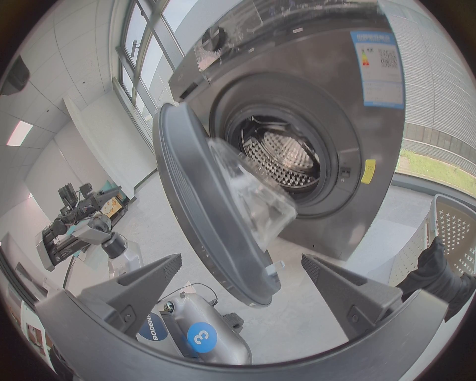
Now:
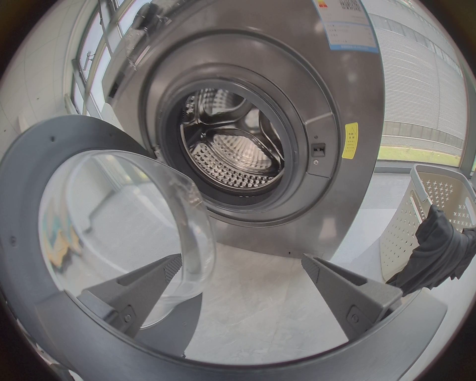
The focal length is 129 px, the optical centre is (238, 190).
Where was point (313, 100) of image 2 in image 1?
[345, 138]
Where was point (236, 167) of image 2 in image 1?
[281, 163]
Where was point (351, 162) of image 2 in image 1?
[367, 186]
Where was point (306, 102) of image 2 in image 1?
[340, 138]
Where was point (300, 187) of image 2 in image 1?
[329, 195]
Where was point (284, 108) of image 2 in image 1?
[324, 139]
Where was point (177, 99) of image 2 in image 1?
[245, 115]
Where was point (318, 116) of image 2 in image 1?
[348, 149]
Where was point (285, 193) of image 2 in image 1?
[317, 197]
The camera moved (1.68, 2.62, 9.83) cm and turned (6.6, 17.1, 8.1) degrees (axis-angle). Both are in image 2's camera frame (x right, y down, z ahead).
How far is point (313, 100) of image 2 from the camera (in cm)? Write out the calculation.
In image 1: (345, 138)
Lens distortion: too large to triangulate
Depth by eye ≈ 12.8 cm
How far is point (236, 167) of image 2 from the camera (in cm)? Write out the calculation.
In image 1: (281, 163)
Lens distortion: small
Corrected for the turn = (281, 163) rotated by (-6.6, -17.1, -8.1) degrees = (238, 176)
Disparity in y = 176 - 167 = 9 px, too small to triangulate
Depth by eye ≈ 58.1 cm
